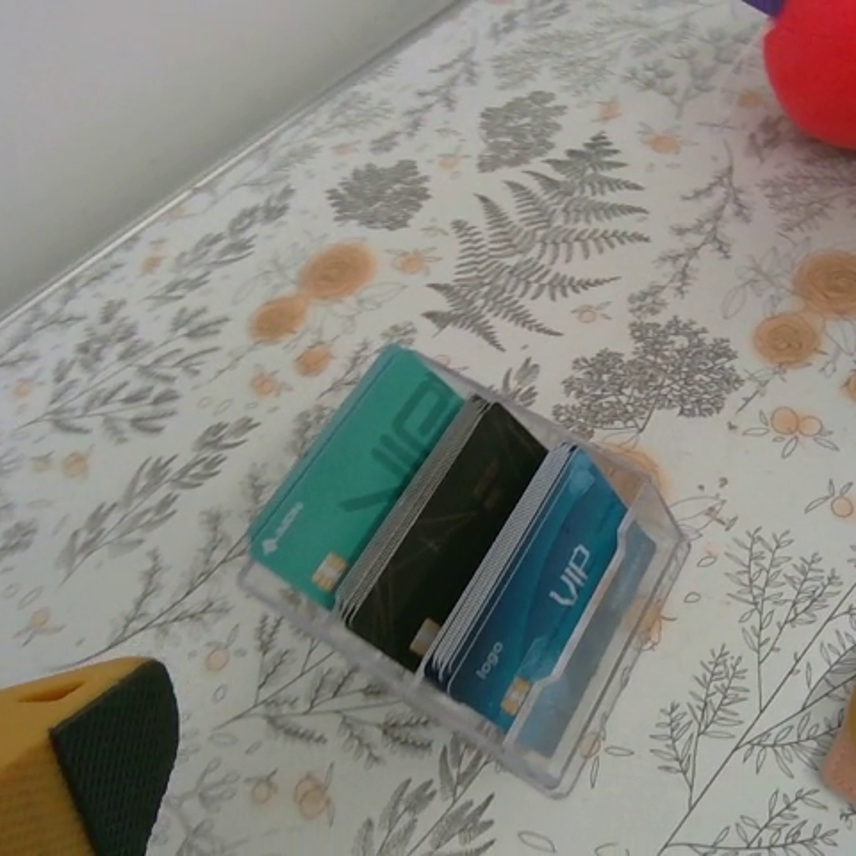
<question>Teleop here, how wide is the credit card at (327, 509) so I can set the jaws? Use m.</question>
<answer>0.034 metres.</answer>
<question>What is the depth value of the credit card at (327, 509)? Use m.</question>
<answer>0.234 metres.</answer>
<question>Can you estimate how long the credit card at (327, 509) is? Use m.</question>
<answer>0.089 metres.</answer>
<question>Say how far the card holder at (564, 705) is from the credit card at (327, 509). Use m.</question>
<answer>0.107 metres.</answer>
